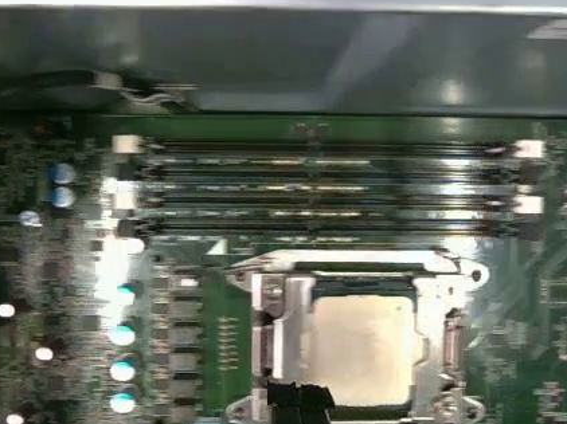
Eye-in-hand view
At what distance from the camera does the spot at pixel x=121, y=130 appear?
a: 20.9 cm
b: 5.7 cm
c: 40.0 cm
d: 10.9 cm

a

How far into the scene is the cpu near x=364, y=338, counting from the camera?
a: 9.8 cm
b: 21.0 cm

b

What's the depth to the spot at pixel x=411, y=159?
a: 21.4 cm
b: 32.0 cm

a

